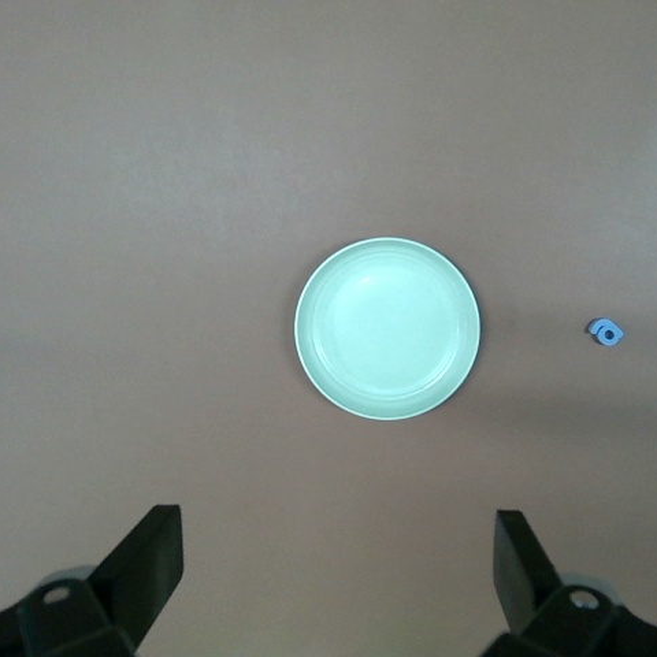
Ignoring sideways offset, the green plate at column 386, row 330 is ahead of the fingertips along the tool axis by 43.5cm.
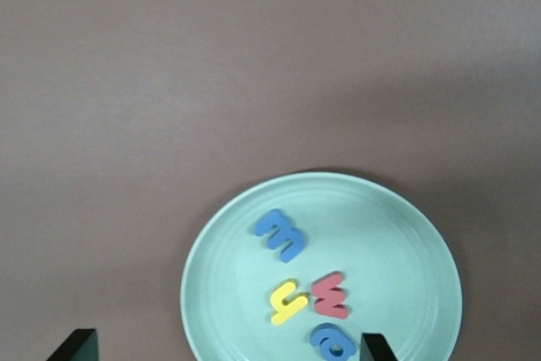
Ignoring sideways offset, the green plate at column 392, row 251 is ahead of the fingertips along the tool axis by 16.1cm.
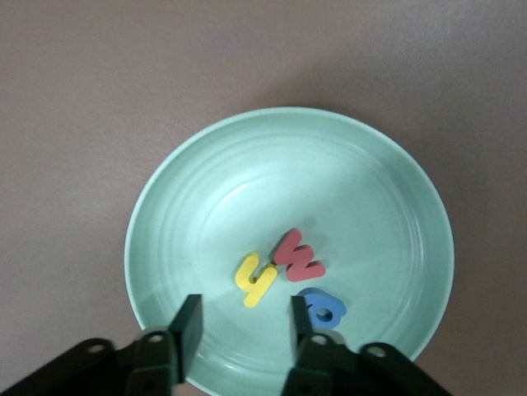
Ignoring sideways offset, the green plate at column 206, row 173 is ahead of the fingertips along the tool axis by 4.3cm.
